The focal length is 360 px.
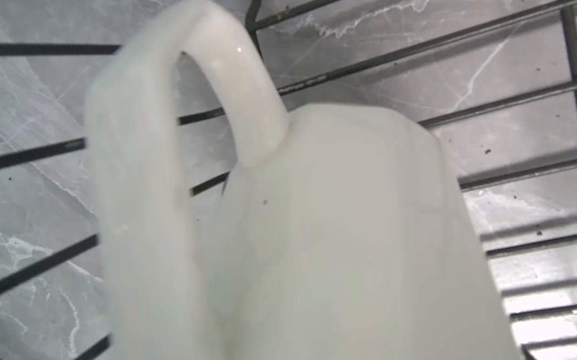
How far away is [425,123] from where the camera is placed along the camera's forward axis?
0.15m

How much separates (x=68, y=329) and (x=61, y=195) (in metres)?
0.08

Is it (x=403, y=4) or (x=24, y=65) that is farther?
(x=24, y=65)

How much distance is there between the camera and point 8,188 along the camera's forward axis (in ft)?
0.75

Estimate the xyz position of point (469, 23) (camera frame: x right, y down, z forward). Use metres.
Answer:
(0.072, -0.058, 0.132)

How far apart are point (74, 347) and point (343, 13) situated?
0.23 metres

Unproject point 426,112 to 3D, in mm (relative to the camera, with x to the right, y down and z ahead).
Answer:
(58, -27, 145)

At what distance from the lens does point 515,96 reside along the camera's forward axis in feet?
0.43

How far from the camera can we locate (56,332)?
0.24 metres

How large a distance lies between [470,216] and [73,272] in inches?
8.36

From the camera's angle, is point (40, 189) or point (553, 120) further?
point (40, 189)

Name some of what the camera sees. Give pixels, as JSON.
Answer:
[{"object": "cream mug", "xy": [322, 269]}]

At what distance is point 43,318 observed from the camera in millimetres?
242

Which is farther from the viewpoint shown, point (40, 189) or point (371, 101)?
point (40, 189)

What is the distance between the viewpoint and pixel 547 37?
0.12 metres

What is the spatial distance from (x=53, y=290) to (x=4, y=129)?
0.09 metres

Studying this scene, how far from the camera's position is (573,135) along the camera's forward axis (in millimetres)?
129

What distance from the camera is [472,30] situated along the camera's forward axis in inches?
5.14
